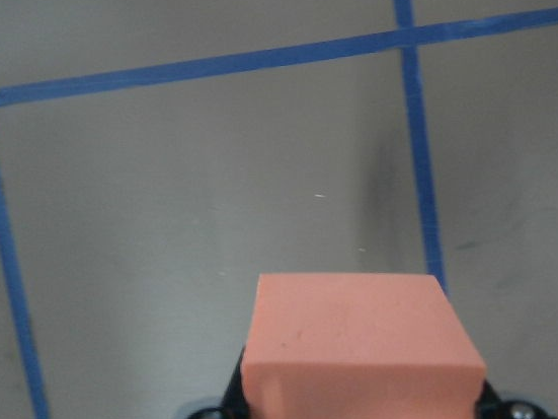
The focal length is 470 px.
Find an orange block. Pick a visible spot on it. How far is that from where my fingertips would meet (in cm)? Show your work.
Where the fingertips would meet: pixel (349, 366), depth ≈ 16.0 cm
Orange block: pixel (354, 355), depth ≈ 11.6 cm
Forward = object depth - fingertip depth = 11.6 - 16.0 = -4.4 cm
Right of the fingertips ≈ -0.2 cm
Down from the fingertips ≈ -1.9 cm
Distance = √(forward² + right² + down²) = √((-4.4)² + (-0.2)² + (-1.9)²) = 4.8 cm
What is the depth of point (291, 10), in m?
0.254
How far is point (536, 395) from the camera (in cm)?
27.4
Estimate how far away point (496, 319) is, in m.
0.270
